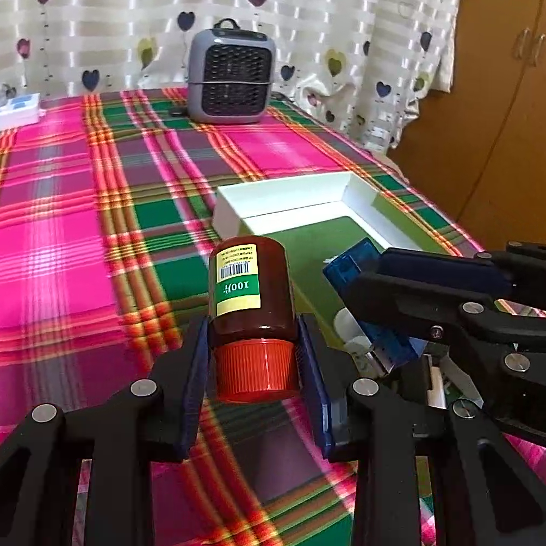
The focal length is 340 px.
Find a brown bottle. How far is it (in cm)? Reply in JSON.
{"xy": [252, 329], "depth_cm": 9.9}
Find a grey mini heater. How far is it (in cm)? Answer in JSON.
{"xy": [231, 62], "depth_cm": 38.6}
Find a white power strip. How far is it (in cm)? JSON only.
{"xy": [23, 111], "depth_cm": 36.3}
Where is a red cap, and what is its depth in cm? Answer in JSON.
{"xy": [255, 369], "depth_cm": 9.5}
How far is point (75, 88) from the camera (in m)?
0.557
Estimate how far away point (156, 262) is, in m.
0.230
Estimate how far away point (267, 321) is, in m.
0.101
